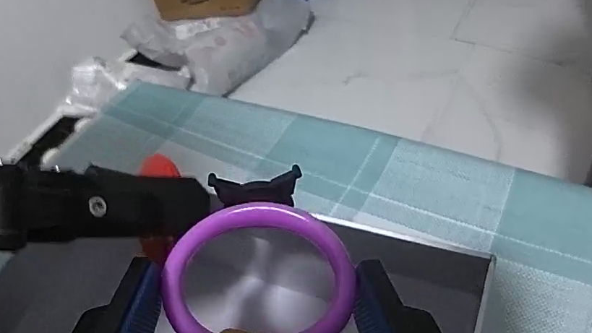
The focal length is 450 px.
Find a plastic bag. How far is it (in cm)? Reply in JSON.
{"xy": [224, 50], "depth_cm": 99.3}
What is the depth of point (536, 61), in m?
0.881
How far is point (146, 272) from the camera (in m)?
0.106
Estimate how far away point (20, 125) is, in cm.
96.6
